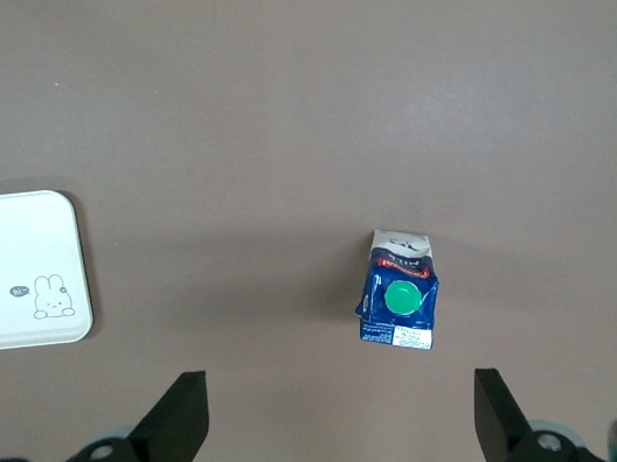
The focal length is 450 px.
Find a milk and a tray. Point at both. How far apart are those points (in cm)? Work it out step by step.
Milk: pixel (397, 306), depth ≈ 43.2 cm
Tray: pixel (30, 270), depth ≈ 63.7 cm
Gap in the image plane ≈ 51.0 cm
Depth gap = 63.7 − 43.2 = 20.5 cm
Distance = √(gap in the image plane² + depth gap²) = √(51.0² + 20.5²) = 55.0 cm
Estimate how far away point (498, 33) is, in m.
0.598
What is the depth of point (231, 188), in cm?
63.0
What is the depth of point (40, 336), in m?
0.648
